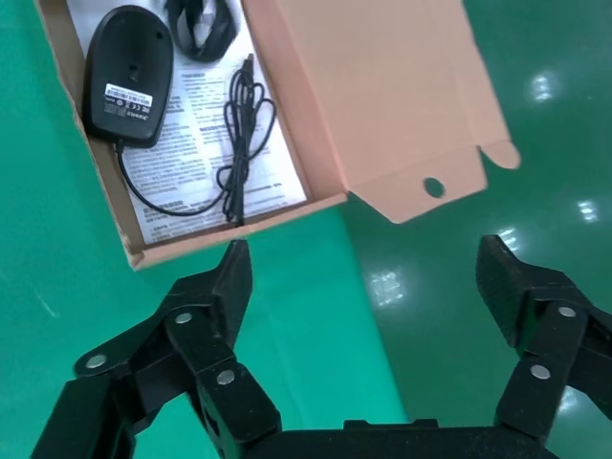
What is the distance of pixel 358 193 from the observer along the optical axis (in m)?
0.376

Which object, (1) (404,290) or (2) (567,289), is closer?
(2) (567,289)

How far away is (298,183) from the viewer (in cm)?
40.5

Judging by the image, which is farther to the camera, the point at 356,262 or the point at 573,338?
the point at 356,262

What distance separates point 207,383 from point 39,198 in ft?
0.925

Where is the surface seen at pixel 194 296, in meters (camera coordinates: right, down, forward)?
(-0.031, 0.019, 0.119)

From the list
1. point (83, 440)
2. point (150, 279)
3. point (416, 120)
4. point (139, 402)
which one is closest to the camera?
point (83, 440)

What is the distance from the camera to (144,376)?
0.331ft

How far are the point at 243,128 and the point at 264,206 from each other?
7.2 centimetres

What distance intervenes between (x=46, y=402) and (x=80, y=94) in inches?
8.70

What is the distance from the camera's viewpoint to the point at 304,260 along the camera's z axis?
0.397 metres

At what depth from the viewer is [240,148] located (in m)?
0.379

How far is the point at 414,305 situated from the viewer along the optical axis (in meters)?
0.451

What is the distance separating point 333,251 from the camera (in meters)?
0.414

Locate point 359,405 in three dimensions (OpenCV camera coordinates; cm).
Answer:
(5.1, 16.9, 39.4)

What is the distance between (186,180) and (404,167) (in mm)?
198

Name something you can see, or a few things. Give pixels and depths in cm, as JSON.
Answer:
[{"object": "mouse", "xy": [129, 75], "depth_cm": 31.6}]

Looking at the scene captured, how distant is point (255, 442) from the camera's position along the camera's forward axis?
73 mm
